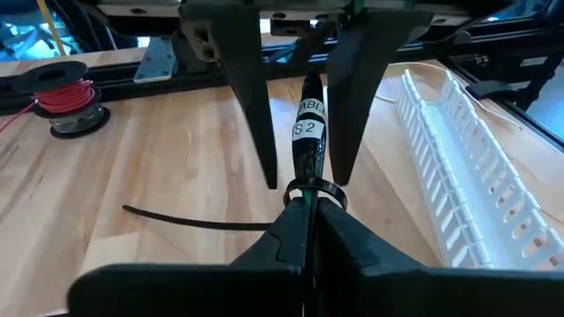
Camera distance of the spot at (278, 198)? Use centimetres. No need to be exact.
Looks like 25 cm.
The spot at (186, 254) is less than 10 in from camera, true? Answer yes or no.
Yes.
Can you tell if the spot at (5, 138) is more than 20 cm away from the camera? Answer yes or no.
Yes.
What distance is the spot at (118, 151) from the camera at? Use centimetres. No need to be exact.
Depth: 31 cm.
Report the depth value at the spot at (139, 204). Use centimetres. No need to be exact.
25 cm.
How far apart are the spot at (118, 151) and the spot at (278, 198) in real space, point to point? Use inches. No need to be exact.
Estimated: 7 in.
